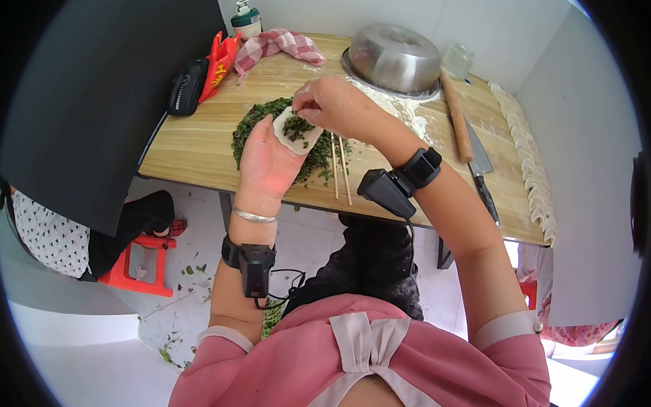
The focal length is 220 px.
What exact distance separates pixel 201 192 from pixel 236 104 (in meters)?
0.86

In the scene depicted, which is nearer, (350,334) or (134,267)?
(350,334)

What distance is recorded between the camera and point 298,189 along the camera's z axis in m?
0.37

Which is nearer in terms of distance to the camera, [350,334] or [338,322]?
[350,334]

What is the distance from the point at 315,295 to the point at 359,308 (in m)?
0.12

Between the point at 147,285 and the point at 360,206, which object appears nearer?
the point at 360,206

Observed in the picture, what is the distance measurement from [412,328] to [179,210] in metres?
1.31

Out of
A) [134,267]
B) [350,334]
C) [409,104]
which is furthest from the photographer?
[134,267]

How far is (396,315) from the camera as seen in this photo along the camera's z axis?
36.5 cm

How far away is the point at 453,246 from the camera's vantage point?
0.820 feet

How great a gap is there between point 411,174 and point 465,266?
0.15 meters

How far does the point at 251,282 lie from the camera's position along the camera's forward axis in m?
0.23

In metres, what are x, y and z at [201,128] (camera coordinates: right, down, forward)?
(-0.286, -0.173, 0.413)

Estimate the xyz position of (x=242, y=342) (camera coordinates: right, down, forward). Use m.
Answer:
(-0.105, 0.177, 0.215)

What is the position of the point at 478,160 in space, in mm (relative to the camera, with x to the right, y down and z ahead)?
(357, -101, 398)

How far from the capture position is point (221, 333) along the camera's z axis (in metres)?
0.21

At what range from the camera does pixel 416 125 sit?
1.390ft

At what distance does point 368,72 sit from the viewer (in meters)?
0.45

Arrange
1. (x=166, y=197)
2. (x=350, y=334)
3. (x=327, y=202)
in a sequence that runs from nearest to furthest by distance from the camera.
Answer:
(x=350, y=334)
(x=327, y=202)
(x=166, y=197)

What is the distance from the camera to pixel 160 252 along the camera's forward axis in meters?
0.86

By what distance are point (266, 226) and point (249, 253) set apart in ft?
0.17

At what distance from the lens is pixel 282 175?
0.893ft

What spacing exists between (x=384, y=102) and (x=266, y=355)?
0.52m
